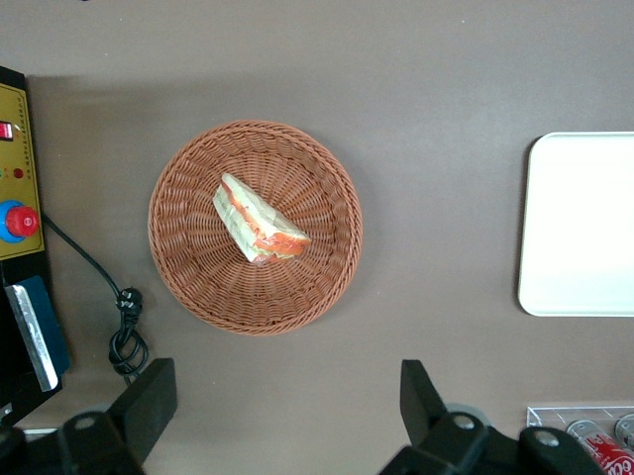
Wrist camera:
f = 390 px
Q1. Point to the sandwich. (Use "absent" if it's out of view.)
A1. [259, 221]

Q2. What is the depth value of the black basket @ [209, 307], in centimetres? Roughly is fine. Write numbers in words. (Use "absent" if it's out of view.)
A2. absent

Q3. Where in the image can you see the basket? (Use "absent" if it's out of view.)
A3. [187, 179]

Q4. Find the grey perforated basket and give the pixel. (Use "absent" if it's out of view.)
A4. absent

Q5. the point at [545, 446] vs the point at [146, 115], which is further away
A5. the point at [146, 115]

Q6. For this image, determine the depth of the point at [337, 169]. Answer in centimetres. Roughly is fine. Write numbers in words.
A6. fifty centimetres

